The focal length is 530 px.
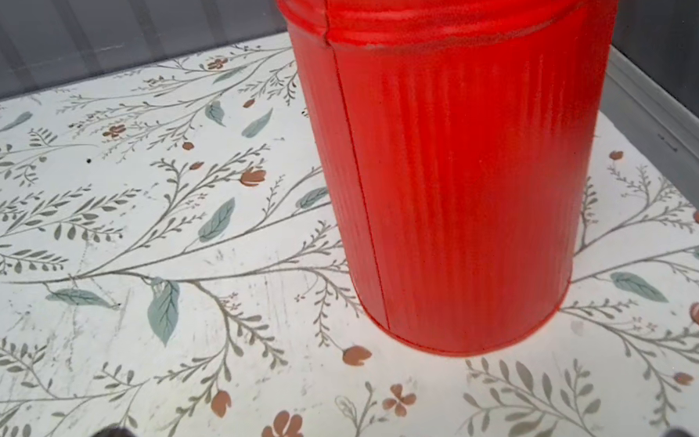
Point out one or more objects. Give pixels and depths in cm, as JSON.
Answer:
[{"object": "red pencil cup", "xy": [449, 154], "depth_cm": 15.3}]

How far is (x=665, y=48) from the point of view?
35.6 centimetres

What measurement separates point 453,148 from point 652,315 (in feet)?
0.418

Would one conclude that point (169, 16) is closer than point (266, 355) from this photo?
No

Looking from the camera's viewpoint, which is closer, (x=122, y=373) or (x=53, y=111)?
(x=122, y=373)

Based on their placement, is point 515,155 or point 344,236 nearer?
point 515,155

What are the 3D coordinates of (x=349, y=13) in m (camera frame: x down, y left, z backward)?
(-0.049, 0.000, -0.131)

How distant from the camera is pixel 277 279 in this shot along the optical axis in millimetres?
268

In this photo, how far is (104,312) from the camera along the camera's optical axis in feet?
0.904

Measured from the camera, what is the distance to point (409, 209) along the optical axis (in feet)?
0.564

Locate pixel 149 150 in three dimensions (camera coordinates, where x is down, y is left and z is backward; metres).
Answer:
(-0.044, 0.130, -0.359)

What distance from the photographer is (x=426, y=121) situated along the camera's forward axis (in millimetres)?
146

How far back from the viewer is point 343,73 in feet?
0.479

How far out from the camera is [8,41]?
45.7 cm

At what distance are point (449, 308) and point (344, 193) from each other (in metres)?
0.057

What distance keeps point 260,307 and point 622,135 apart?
0.214 metres

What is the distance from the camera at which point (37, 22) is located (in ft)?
1.478

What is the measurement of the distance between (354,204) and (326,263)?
3.30 inches
